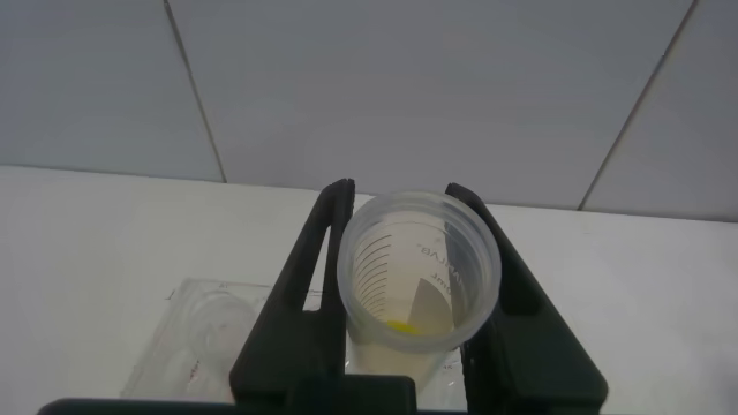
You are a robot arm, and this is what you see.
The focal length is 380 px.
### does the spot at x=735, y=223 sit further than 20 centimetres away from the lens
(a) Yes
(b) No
a

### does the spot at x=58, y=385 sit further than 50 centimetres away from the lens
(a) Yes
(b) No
b

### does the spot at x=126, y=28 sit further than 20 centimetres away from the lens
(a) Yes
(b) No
a

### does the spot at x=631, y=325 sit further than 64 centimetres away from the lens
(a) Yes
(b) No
b

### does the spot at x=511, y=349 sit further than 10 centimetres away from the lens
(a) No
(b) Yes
a

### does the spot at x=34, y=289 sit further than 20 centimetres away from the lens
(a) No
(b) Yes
b

